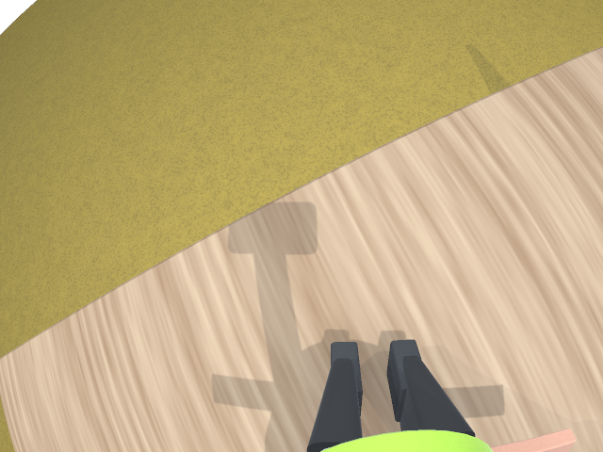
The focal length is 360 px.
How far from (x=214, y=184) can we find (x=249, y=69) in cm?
54.8

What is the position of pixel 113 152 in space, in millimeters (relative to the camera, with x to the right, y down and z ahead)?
(-875, -340, 1505)

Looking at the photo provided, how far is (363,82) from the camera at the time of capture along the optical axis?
1.293 meters

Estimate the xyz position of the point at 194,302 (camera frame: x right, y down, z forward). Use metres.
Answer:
(-0.052, 0.037, 0.167)

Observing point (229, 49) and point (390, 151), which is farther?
point (229, 49)

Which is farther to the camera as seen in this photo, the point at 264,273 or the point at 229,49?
the point at 229,49

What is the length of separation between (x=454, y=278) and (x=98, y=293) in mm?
1474

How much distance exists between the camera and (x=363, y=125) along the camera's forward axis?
1.234 m

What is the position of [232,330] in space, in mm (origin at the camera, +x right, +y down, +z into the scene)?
(-32, 47, 158)

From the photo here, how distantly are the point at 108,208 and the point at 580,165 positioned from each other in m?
1.593

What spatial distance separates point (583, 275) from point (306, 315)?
0.418ft

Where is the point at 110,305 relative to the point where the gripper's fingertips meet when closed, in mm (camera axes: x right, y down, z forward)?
(-133, -8, 46)

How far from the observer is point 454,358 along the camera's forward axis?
132mm

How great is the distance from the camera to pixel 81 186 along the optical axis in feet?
4.912

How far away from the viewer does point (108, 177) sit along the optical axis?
146.2 centimetres

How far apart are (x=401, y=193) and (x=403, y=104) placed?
3.904ft

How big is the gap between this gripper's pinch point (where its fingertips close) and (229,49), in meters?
1.685

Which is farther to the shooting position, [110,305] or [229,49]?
[229,49]

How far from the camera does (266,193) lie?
1239mm

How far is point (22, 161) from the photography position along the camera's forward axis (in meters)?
1.733

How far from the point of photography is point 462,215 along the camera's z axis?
0.149 metres

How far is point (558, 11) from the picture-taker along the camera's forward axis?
1.205 m

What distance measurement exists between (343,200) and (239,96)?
137.8 centimetres
